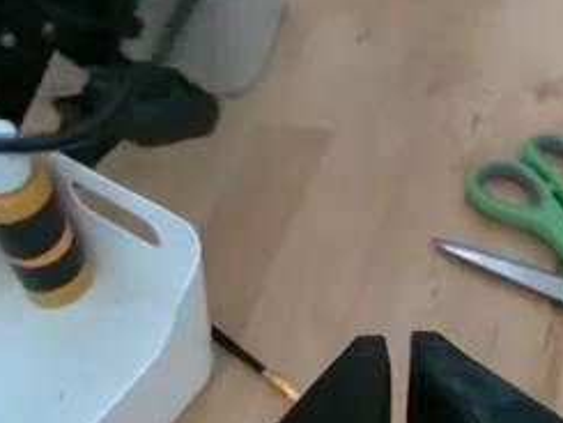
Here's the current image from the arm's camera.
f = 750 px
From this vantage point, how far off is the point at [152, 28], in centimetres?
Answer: Looks like 45.5 centimetres.
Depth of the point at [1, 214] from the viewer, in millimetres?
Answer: Its depth is about 331 millimetres.
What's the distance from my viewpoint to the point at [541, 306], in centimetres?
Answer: Its depth is about 35.4 centimetres.
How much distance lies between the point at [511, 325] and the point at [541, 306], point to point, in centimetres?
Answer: Approximately 1.8 centimetres.
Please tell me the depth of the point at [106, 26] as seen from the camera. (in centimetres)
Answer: About 33.7 centimetres.
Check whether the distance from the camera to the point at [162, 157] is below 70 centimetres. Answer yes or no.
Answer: Yes
